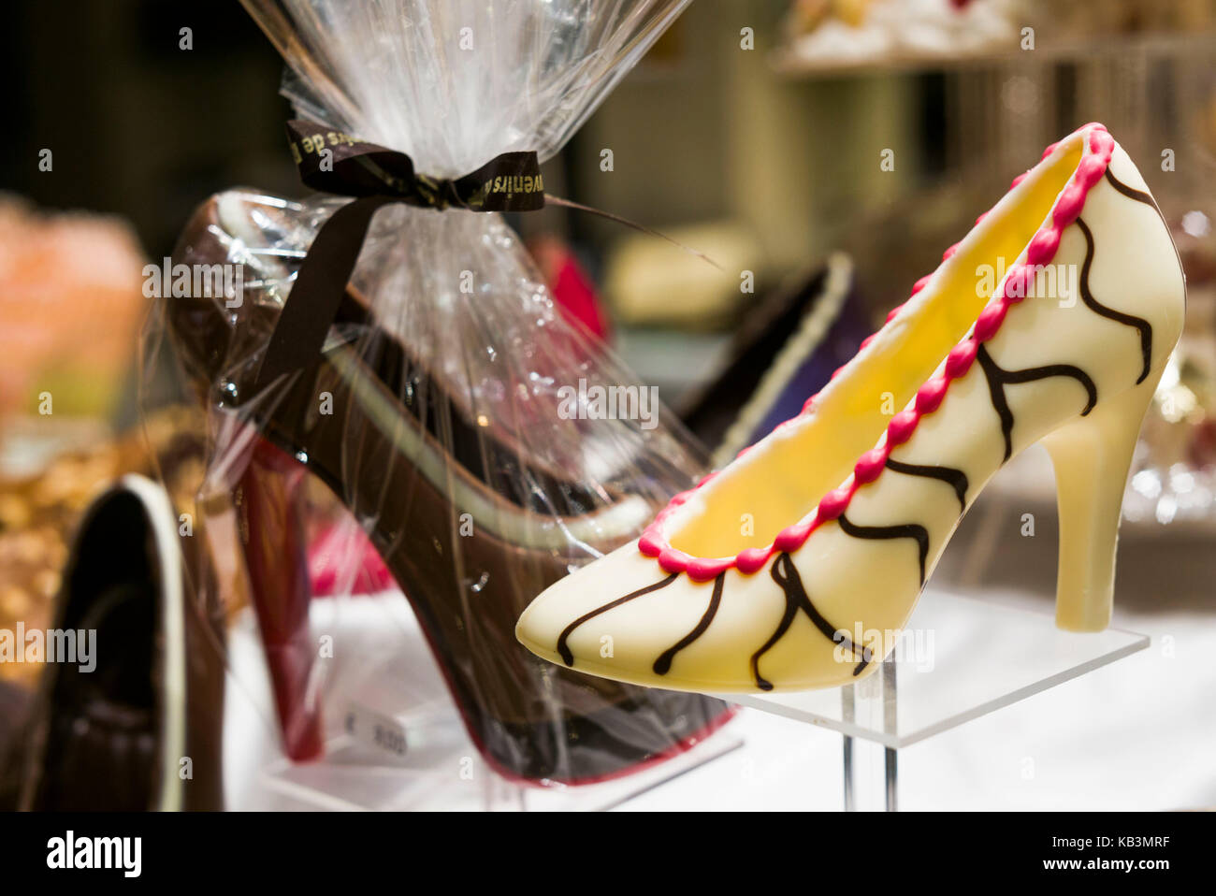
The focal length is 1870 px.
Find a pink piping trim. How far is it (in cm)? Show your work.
Position in the image: (925, 393)
Edges: (696, 579), (1111, 152)
Size in the image = sqrt((1111 - 696)^2 + (579 - 152)^2) = 595 px
True size ≈ 12.7 cm
Depth = focal length * true size / size in the image = 1870 * 12.7 / 595 = 39.9 cm
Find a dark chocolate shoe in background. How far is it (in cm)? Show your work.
Position in the image: (129, 670)
Edges: (120, 809), (144, 478)
Size in the image = sqrt((144 - 120)^2 + (809 - 478)^2) = 332 px
True size ≈ 9.2 cm
Depth = focal length * true size / size in the image = 1870 * 9.2 / 332 = 51.8 cm
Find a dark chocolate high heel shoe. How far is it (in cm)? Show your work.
Position in the image: (433, 503)
Edges: (199, 211), (643, 761)
Size in the image = sqrt((643 - 199)^2 + (761 - 211)^2) = 707 px
True size ≈ 17.0 cm
Depth = focal length * true size / size in the image = 1870 * 17.0 / 707 = 45.0 cm
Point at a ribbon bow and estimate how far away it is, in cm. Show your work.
Position in the image: (354, 220)
Edges: (254, 381), (534, 152)
Size in the image = sqrt((534 - 254)^2 + (381 - 152)^2) = 362 px
True size ≈ 8.4 cm
Depth = focal length * true size / size in the image = 1870 * 8.4 / 362 = 43.4 cm
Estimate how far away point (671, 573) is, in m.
0.401
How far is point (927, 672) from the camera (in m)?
0.420
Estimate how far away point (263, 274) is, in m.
0.456
